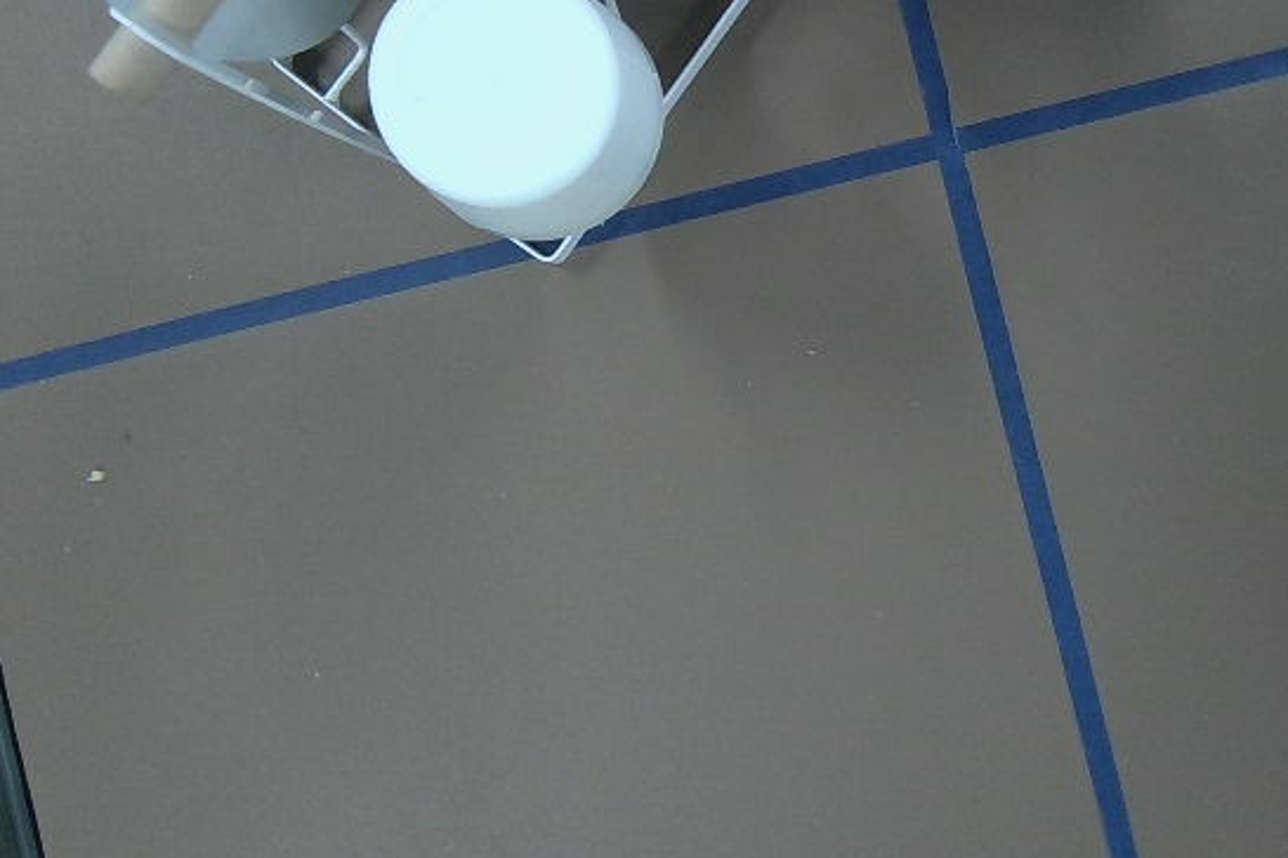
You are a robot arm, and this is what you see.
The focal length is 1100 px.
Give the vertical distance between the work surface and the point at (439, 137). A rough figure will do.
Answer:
6 inches
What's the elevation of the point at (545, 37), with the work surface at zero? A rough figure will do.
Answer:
6 inches
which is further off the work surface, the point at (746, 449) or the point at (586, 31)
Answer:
the point at (586, 31)
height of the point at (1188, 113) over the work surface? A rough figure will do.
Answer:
0 inches
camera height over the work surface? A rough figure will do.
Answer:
16 inches
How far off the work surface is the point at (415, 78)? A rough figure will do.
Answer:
7 inches
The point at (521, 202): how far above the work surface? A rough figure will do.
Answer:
6 inches
